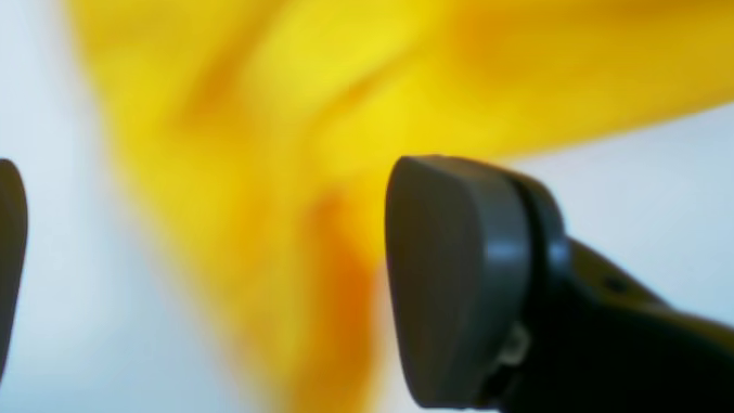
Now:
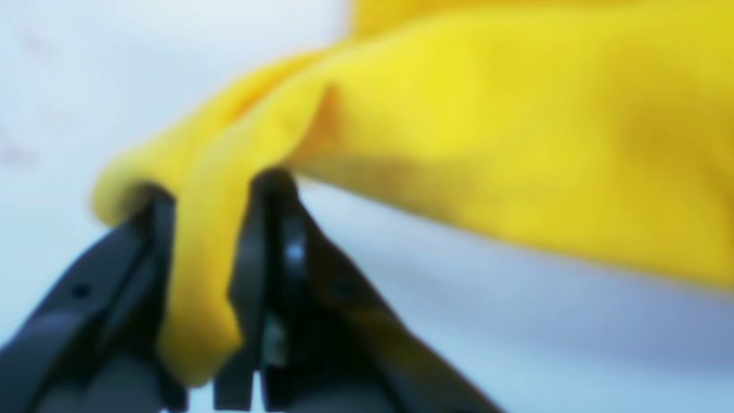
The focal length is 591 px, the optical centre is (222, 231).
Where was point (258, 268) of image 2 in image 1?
moved
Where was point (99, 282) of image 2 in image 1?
on the gripper
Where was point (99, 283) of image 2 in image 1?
on the gripper
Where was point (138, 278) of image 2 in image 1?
on the gripper
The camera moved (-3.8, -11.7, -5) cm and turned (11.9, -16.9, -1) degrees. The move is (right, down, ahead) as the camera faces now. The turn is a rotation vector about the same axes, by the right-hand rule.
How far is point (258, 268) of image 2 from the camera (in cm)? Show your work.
In image 1: it moved, so can't triangulate
Estimated depth ≈ 9.2 cm
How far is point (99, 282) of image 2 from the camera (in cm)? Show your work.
In image 1: it moves with the camera, so can't triangulate
Estimated depth ≈ 8.6 cm
